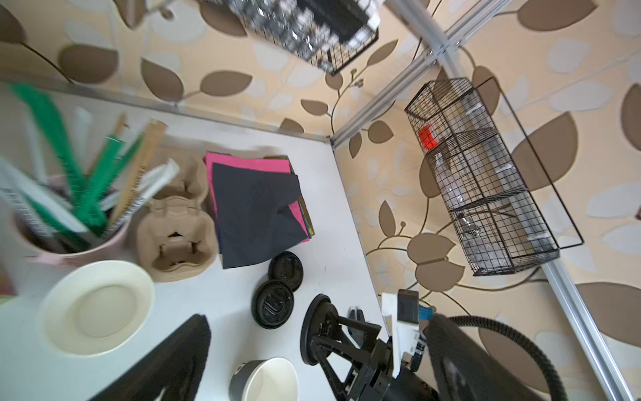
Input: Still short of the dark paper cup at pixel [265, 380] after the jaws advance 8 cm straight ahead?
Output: yes
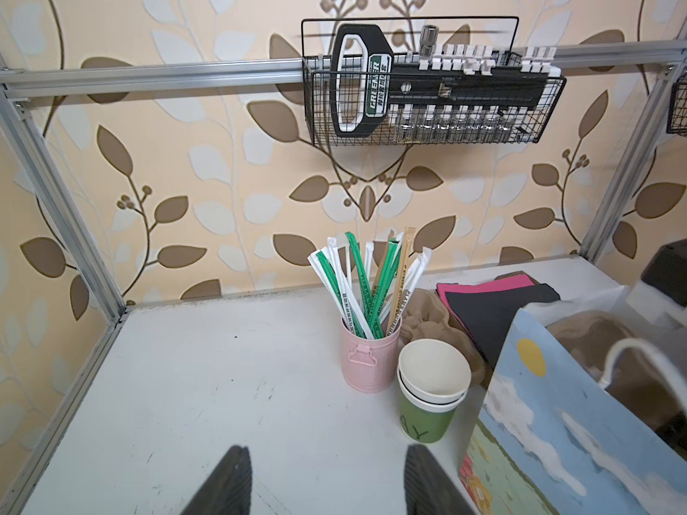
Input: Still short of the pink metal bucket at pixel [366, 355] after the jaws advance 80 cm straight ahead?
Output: no
